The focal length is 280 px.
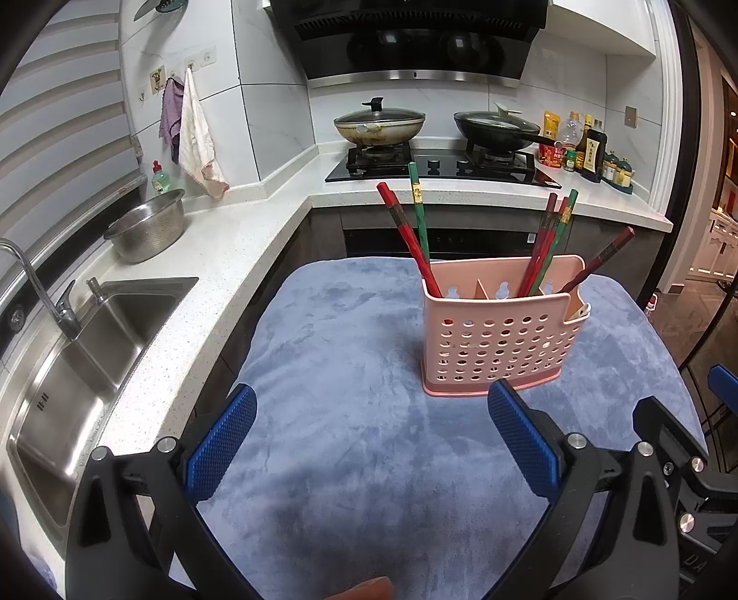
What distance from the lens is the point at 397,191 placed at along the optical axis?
71.2 centimetres

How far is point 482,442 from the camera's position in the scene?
0.848 feet

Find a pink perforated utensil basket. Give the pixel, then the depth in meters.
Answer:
(501,341), 0.254 meters

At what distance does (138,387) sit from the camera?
11.05 inches

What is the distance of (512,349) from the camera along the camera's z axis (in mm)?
256

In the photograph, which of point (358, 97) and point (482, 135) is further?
point (358, 97)

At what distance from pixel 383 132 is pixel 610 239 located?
84.8cm

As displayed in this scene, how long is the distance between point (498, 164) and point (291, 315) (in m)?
0.865

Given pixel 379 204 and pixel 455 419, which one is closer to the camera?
pixel 455 419

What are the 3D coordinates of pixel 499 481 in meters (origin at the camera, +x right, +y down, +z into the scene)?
(0.131, 0.182, 0.220)

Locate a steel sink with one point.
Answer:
(79, 351)

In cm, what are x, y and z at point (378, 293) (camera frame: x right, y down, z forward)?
(1.5, -1.1, 47.6)

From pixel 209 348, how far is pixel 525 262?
1.361ft

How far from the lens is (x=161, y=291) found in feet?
1.529

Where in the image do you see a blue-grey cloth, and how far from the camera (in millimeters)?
(360, 369), 357 millimeters

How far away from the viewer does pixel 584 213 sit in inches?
25.54

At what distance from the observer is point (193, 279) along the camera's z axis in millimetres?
470

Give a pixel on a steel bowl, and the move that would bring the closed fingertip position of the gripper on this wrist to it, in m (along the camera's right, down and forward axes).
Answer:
(148, 226), offset (-0.544, -0.215, 0.394)

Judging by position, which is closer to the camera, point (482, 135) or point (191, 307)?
point (191, 307)

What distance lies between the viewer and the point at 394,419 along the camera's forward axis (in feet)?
0.970

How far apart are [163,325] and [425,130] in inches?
47.77
